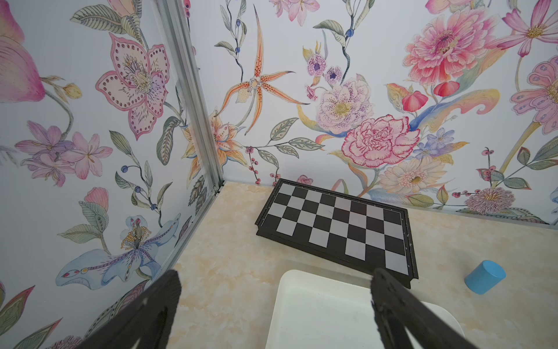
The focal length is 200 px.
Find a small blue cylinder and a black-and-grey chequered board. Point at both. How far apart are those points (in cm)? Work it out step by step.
Small blue cylinder: pixel (489, 273), depth: about 32.1 cm
Black-and-grey chequered board: pixel (355, 231), depth: about 40.9 cm
Offset across the image: about 18.9 cm
Depth offset = 40.9 - 32.1 = 8.8 cm
Total distance = sqrt(offset across the image^2 + depth offset^2) = sqrt(18.9^2 + 8.8^2) = 20.8 cm
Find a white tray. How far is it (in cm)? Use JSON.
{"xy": [322, 310], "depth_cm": 33.3}
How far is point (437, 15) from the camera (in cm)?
31.7
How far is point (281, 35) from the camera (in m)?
0.38
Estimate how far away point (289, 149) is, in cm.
52.3
